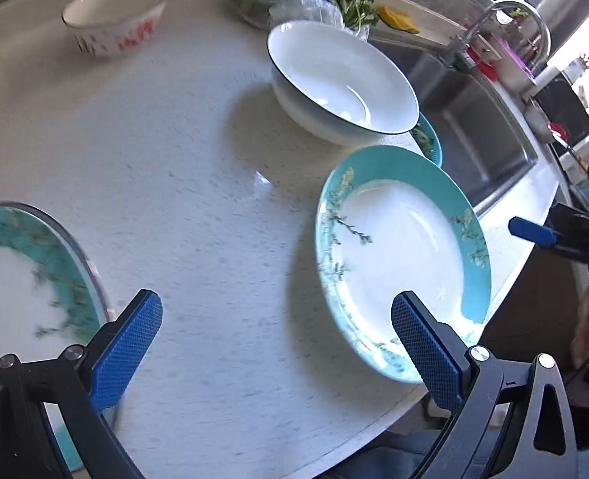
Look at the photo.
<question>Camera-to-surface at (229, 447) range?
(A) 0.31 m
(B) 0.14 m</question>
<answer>B</answer>
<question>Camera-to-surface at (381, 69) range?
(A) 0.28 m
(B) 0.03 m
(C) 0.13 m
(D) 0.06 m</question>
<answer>A</answer>
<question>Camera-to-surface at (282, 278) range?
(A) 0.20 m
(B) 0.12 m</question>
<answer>A</answer>
